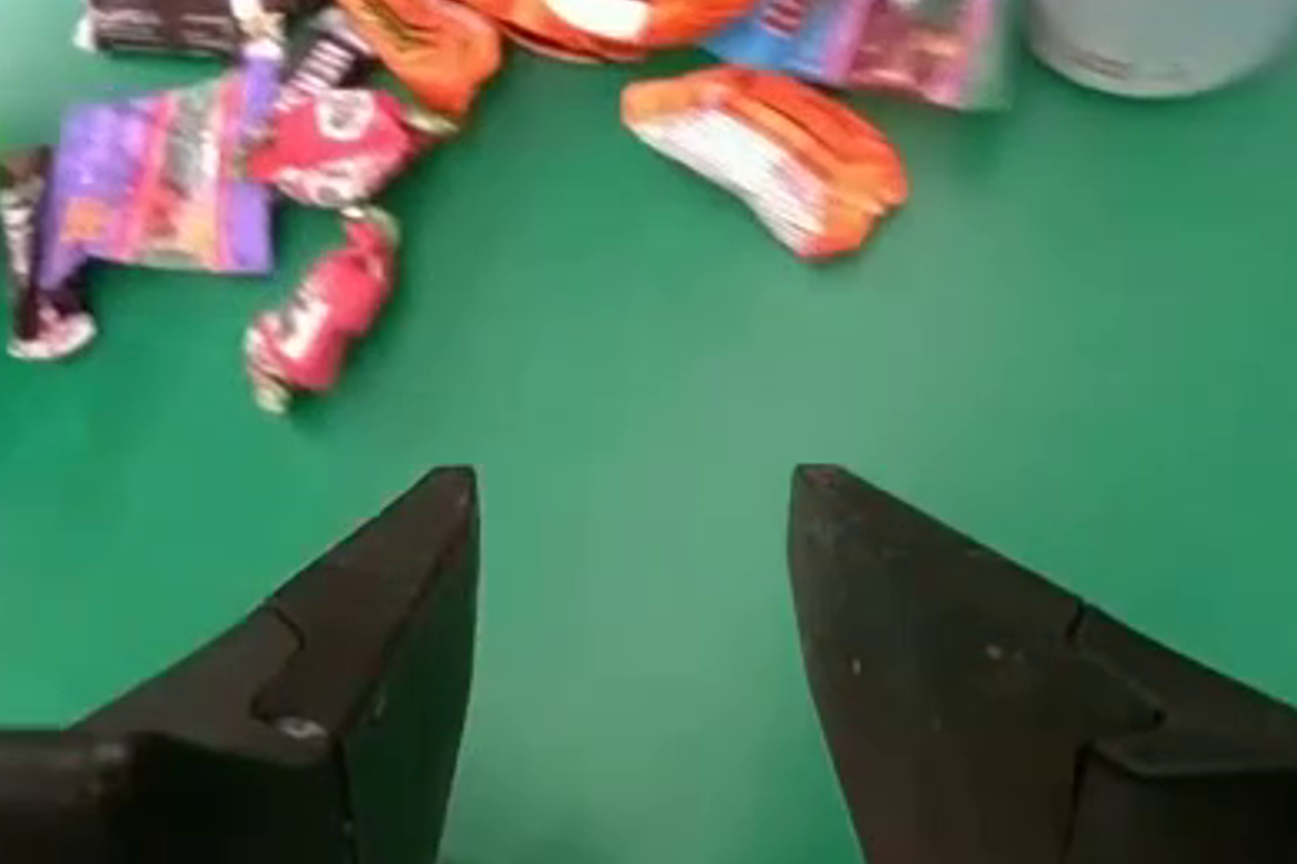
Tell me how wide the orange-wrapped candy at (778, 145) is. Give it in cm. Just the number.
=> 3.4
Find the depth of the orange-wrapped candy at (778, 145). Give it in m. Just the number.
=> 0.276
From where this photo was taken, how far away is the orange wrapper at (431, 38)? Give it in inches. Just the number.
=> 12.9
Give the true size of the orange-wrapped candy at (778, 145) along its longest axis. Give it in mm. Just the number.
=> 66
